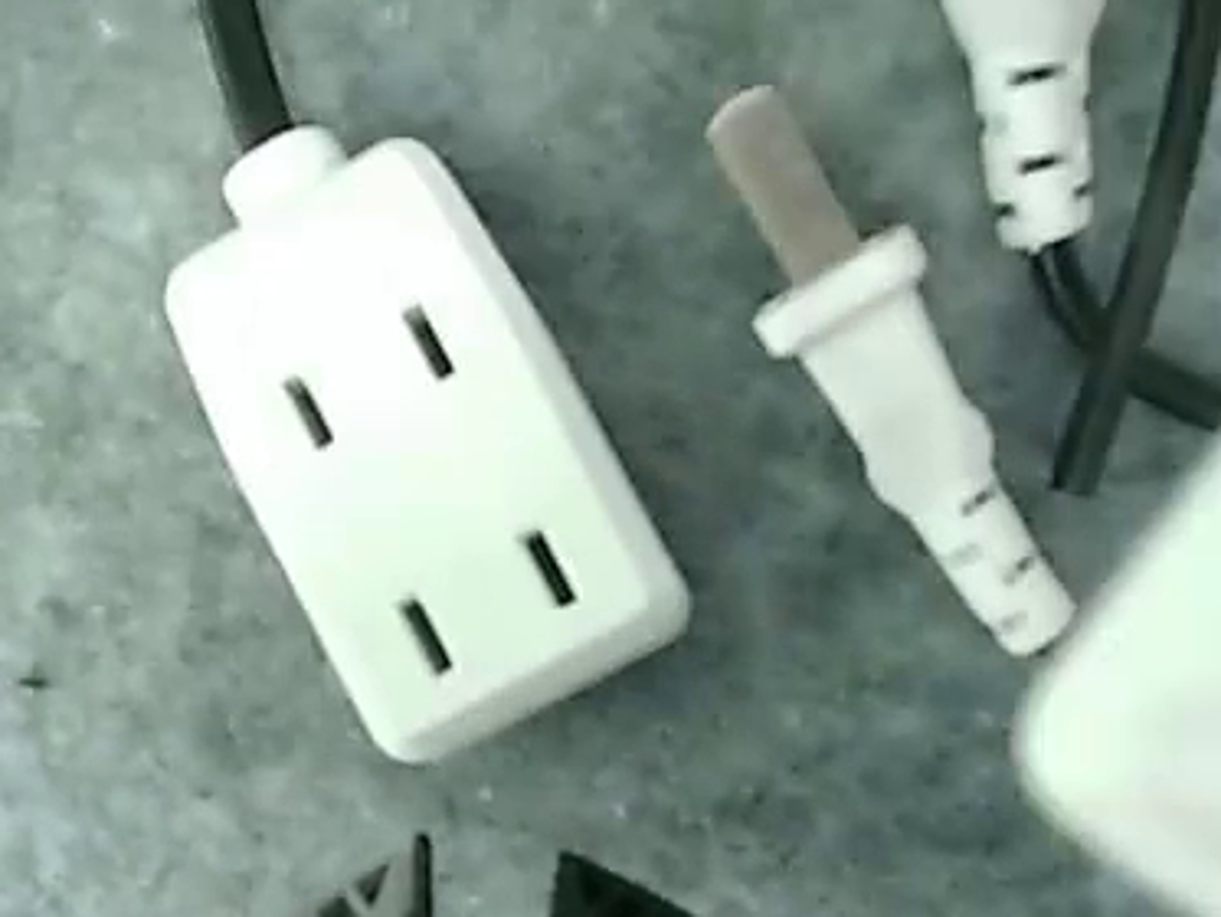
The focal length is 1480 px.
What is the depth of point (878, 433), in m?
0.122
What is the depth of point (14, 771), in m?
0.146
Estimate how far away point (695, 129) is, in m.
0.132
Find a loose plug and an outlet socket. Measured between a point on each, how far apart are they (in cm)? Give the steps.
Loose plug: at (882, 348), depth ≈ 11.8 cm
Outlet socket: at (420, 483), depth ≈ 11.9 cm
Difference in the image plane ≈ 3.8 cm
Depth difference = 11.9 - 11.8 = 0.1 cm
Total distance = √(difference in the image plane² + depth difference²) = √(3.8² + 0.1²) = 3.8 cm
